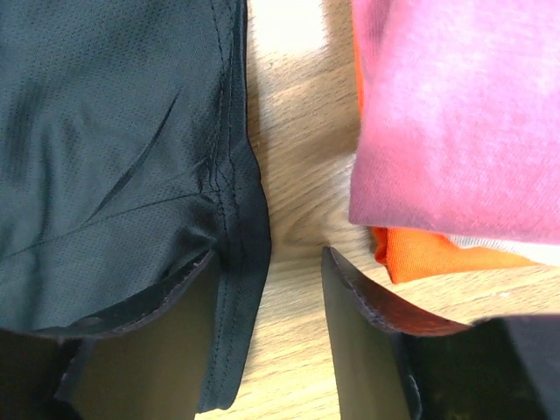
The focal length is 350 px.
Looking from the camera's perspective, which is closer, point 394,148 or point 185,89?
point 394,148

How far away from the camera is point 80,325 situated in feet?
0.24

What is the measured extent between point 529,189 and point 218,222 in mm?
109

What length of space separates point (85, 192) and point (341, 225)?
10.8 cm

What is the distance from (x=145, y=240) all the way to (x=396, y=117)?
0.384ft

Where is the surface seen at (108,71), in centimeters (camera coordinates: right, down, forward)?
(-6.4, -5.2, 12.6)

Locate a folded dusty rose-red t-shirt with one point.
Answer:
(465,113)

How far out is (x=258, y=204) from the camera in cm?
14.3

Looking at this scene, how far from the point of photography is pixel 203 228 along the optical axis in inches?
5.75

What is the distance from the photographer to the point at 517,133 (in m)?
0.07

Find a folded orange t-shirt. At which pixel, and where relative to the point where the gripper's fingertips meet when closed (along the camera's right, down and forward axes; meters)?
(429, 254), offset (0.056, -0.005, -0.030)

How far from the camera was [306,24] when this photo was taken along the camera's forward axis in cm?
12.0

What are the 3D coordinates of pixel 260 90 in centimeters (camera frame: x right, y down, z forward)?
(-0.8, -4.5, 12.8)

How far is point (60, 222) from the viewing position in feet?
0.48

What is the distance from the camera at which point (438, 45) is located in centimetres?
6.9

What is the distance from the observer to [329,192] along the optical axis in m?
0.14

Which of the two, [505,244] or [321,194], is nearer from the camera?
[505,244]

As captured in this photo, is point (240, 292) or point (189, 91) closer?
point (189, 91)

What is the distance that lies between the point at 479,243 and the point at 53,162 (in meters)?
0.16
